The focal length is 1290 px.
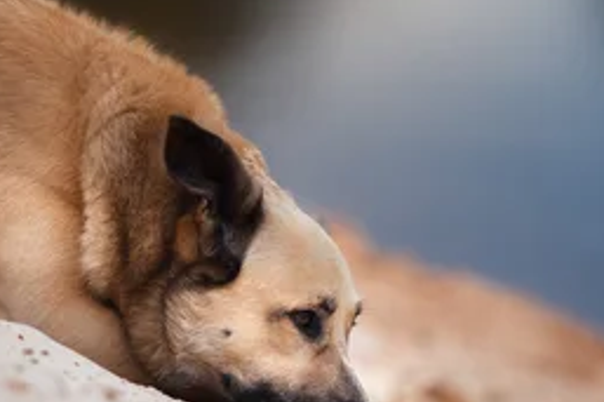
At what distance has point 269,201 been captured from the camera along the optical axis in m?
3.46

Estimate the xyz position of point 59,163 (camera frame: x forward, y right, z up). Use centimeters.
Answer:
(344, -64, 10)

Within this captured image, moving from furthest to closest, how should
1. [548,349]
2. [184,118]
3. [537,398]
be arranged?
[548,349]
[537,398]
[184,118]

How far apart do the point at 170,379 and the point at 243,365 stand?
0.68 feet

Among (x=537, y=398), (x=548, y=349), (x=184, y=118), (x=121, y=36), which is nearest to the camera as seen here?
(x=184, y=118)

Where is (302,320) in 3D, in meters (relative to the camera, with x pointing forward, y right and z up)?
(3.40, 0.00, -0.32)

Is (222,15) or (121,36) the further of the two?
(222,15)

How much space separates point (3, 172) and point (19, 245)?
0.20m

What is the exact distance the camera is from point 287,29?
1183 cm

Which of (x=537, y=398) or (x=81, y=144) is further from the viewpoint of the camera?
(x=537, y=398)

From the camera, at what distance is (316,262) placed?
3.42m

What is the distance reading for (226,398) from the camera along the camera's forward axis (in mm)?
3412

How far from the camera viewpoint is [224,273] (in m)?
3.38

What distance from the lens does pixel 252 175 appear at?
134 inches

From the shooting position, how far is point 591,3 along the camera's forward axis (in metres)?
12.6

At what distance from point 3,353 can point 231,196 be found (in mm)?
877

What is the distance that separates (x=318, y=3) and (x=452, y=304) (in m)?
3.14

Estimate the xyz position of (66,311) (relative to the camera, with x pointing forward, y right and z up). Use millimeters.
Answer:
(3400, -618, -291)

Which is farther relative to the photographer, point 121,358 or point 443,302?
point 443,302

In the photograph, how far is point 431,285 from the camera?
38.5 ft

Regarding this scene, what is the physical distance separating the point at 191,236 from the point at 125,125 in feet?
1.19

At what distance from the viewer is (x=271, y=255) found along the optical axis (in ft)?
11.2

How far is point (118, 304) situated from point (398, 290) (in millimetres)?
7900
